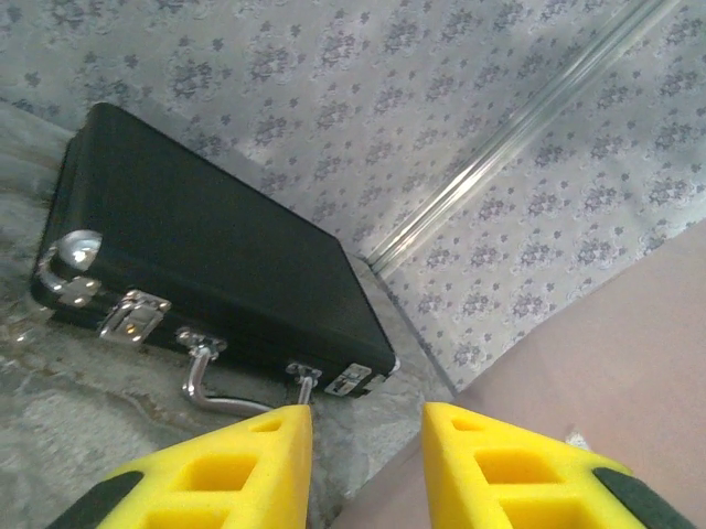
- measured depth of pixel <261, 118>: 537 mm
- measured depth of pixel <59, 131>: 394 mm
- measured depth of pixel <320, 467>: 333 mm
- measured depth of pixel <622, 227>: 649 mm
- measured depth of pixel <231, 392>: 321 mm
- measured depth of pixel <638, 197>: 647 mm
